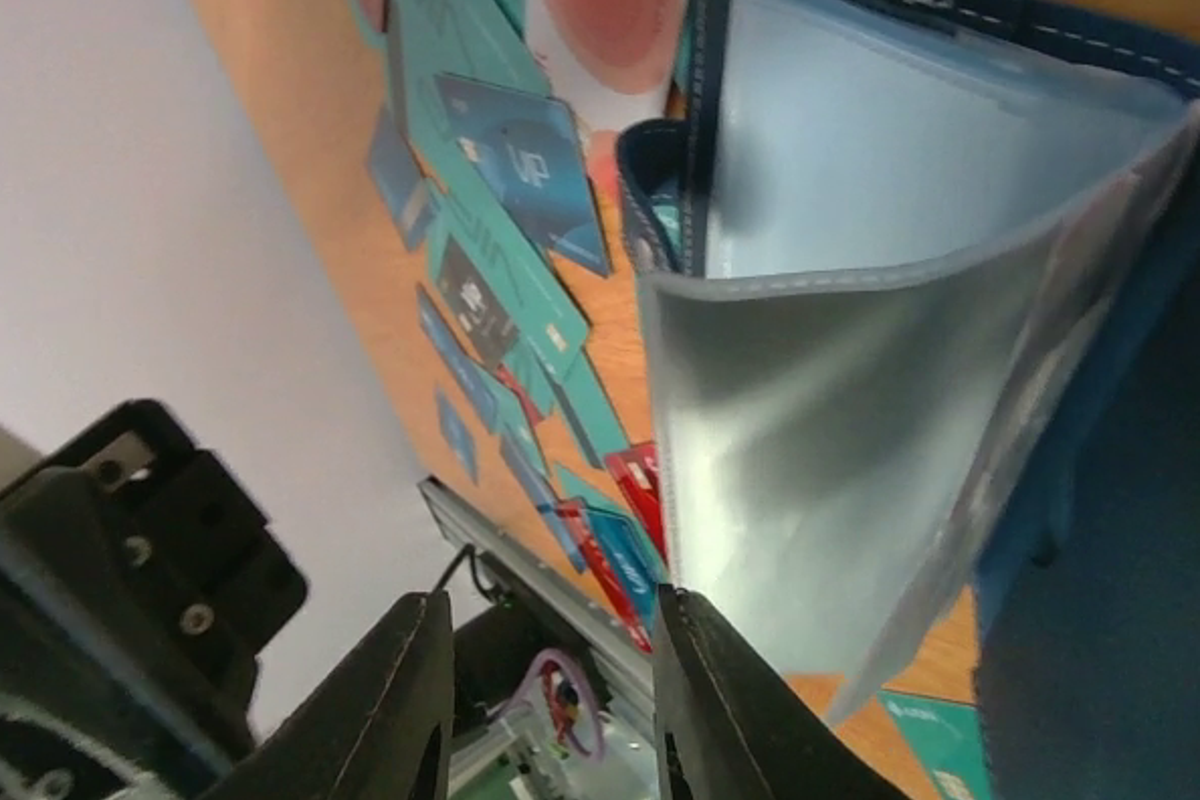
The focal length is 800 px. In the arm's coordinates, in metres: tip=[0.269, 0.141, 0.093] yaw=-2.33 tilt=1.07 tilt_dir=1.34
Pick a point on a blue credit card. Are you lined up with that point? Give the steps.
Blue credit card: at (516, 134)
Spot straight below the gripper: (898, 416)
Gap right in the picture ≈ -0.146 m
Gap up in the picture ≈ -0.052 m, after correcting for the viewing angle (in raw pixels, the point is above the landing spot)
Picture right, in the arm's axes = (cos(yaw), sin(yaw)) = (cos(-2.33), sin(-2.33)) = (-0.688, -0.725)
Picture up, in the arm's axes = (-sin(yaw), cos(yaw)) = (0.725, -0.688)
Move = gap right × picture right + gap up × picture up = -0.146 × (-0.688, -0.725) + (-0.052) × (0.725, -0.688) = (0.063, 0.142) m
Target = tip + move = (0.269, 0.141) + (0.063, 0.142) = (0.332, 0.283) m
Length of the move = √(0.063² + 0.142²) = 0.155 m
Lined up (within 0.02 m)? 0.155 ≥ 0.02, so no
